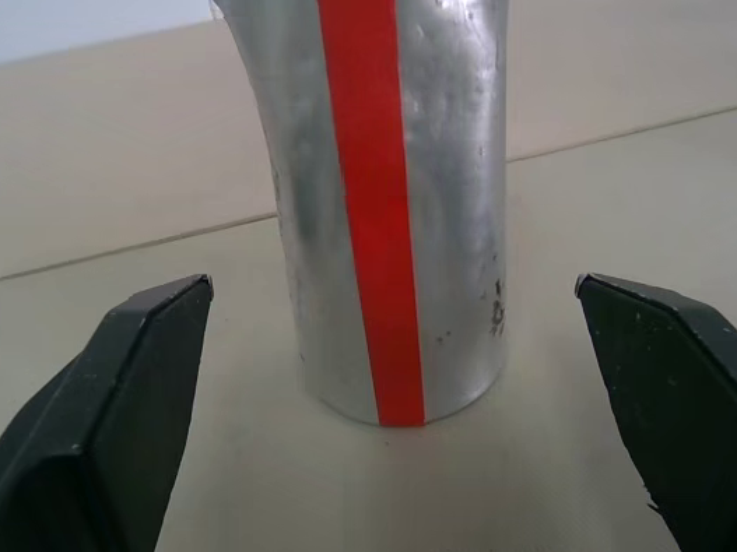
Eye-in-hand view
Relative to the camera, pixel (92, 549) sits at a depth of 63 millimetres.
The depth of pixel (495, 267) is 119 millimetres.
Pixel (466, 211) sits 105 millimetres from the camera.
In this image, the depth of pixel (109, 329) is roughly 72 millimetres.
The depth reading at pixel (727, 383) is 67 millimetres.
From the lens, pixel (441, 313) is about 114 millimetres away.
